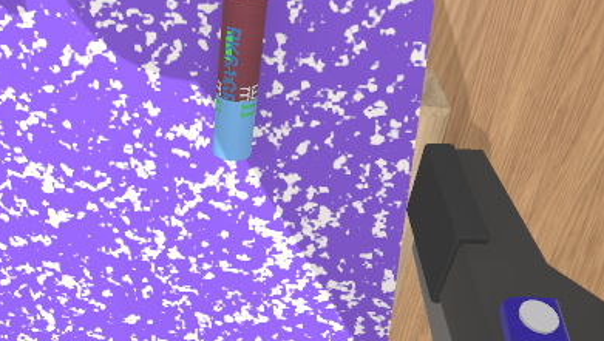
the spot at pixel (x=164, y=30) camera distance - 0.147 m
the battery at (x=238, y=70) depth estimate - 0.142 m
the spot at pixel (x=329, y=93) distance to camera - 0.157 m
